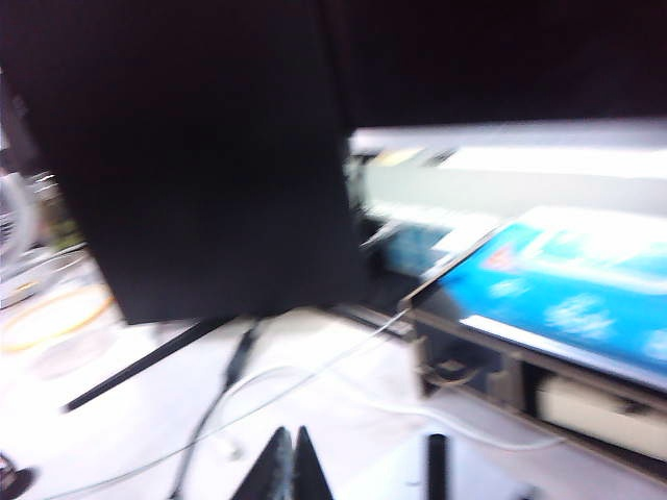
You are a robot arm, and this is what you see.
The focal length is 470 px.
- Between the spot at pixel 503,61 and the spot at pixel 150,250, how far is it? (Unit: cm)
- I get 46.0 centimetres.
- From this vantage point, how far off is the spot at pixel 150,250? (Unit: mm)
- The camera is 601 millimetres from the spot at pixel 150,250.
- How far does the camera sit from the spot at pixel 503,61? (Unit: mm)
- That's 351 millimetres.
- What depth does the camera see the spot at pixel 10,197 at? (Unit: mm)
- 989 millimetres or so.
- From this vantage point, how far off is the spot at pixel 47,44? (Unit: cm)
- The spot at pixel 47,44 sits about 49.0 centimetres away.
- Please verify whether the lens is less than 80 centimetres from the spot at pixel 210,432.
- Yes.
